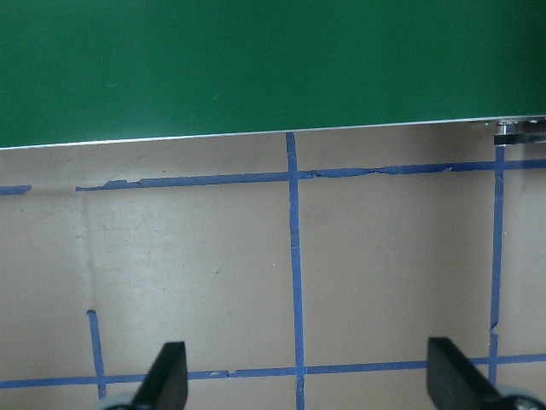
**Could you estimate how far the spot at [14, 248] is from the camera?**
I'd say 467 mm.

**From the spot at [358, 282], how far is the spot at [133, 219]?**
Somewhere around 275 mm.

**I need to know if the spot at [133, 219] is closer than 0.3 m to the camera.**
No

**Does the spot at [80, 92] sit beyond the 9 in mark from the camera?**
Yes

